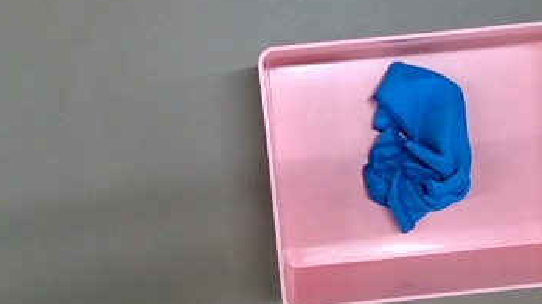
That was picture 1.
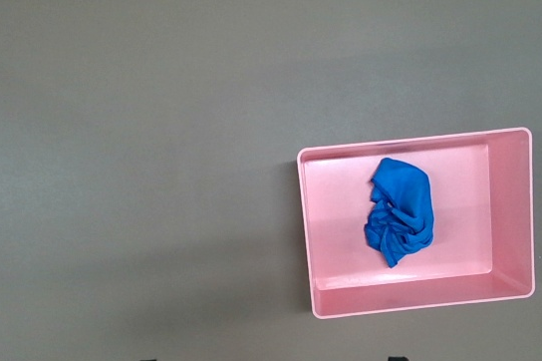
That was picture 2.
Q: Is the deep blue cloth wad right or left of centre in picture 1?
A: right
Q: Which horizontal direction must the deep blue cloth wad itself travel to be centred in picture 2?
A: left
